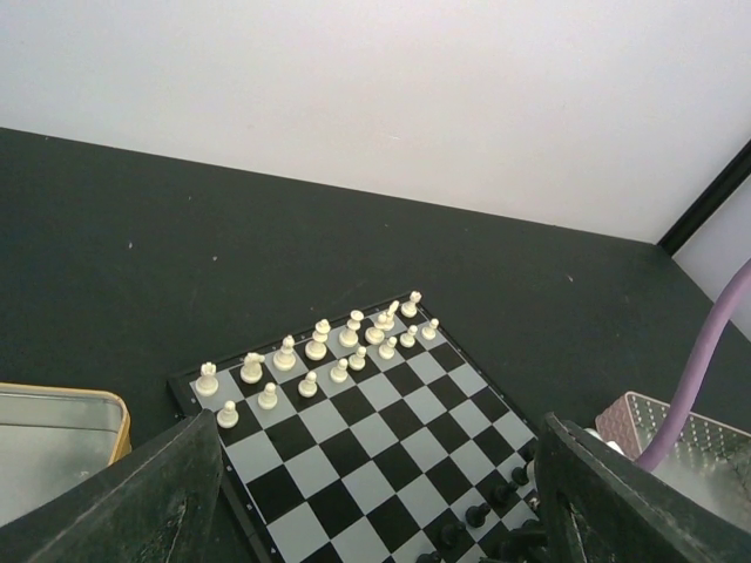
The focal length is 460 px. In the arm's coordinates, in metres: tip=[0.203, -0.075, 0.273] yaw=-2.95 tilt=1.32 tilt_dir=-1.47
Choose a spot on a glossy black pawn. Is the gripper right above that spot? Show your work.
Glossy black pawn: pixel (475, 515)
Going straight down, the gripper lands: below the image
Error right in the image ≈ 0.156 m
Error up in the image ≈ 0.100 m
Image right, in the arm's axes = (cos(yaw), sin(yaw)) = (cos(-2.95), sin(-2.95)) = (-0.982, -0.190)
Image up, in the arm's axes = (-sin(yaw), cos(yaw)) = (0.190, -0.982)
Move = error right × image right + error up × image up = 0.156 × (-0.982, -0.190) + 0.100 × (0.190, -0.982) = (-0.134, -0.128) m
New position = tip + move = (0.203, -0.075) + (-0.134, -0.128) = (0.069, -0.203) m
Distance to move = √((-0.134)² + (-0.128)²) = 0.185 m
Lined up (within 0.02 m)? 0.185 ≥ 0.02, so no
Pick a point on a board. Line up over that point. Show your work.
Board: pixel (356, 472)
Going straight down, the gripper lands: below the image
Error right in the image ≈ 0.062 m
Error up in the image ≈ 0.125 m
Image right, in the arm's axes = (cos(yaw), sin(yaw)) = (cos(-2.95), sin(-2.95)) = (-0.982, -0.190)
Image up, in the arm's axes = (-sin(yaw), cos(yaw)) = (0.190, -0.982)
Move = error right × image right + error up × image up = 0.062 × (-0.982, -0.190) + 0.125 × (0.190, -0.982) = (-0.037, -0.135) m
New position = tip + move = (0.203, -0.075) + (-0.037, -0.135) = (0.166, -0.210) m
Distance to move = √((-0.037)² + (-0.135)²) = 0.140 m
Lined up to begin with (within 0.02 m)? 0.140 ≥ 0.02, so no
